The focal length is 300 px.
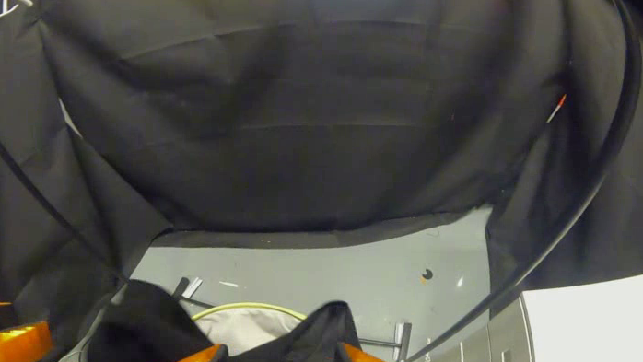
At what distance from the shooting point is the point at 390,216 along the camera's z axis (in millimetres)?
1106

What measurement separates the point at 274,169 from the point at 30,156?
73.5 centimetres

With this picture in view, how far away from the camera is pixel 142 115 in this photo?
0.701 metres

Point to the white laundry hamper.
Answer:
(251, 307)

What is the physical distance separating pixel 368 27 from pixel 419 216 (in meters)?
0.807

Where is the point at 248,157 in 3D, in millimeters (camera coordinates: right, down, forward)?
(-205, -78, 833)

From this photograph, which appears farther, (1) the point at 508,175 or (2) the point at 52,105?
(1) the point at 508,175

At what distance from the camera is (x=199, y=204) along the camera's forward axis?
3.049 ft

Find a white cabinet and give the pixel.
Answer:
(590,347)

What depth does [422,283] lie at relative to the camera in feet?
2.926

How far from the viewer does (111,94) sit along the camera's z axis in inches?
25.16

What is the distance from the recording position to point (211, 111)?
726mm

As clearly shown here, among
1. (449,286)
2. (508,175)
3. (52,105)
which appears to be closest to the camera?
(52,105)

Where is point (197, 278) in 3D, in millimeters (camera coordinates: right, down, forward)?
(-381, 337, 816)

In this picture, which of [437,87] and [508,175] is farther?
[508,175]

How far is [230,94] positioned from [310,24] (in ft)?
0.929

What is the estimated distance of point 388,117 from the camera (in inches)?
32.19

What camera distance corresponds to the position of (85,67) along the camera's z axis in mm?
563

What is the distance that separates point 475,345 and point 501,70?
0.853m
